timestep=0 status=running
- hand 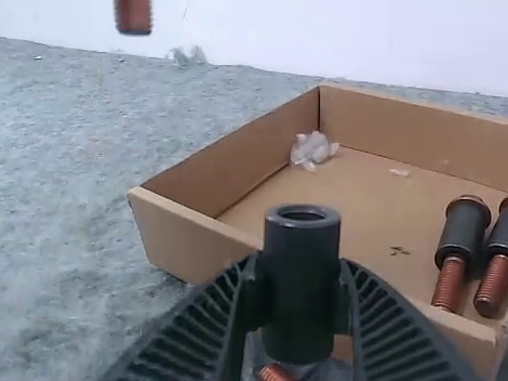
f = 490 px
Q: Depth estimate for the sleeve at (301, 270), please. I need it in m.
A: Roughly 0.117 m.
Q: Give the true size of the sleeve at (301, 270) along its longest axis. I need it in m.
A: My estimate is 0.040 m.
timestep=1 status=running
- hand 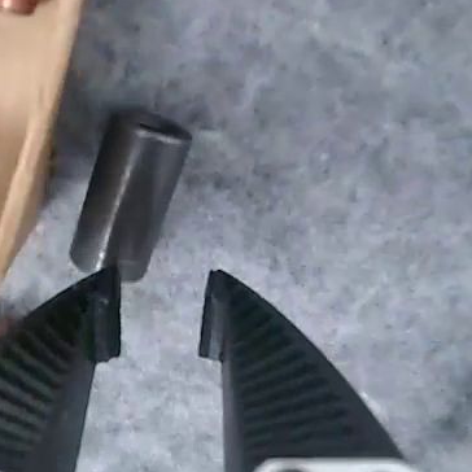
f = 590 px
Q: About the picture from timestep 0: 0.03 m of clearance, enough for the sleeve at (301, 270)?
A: yes
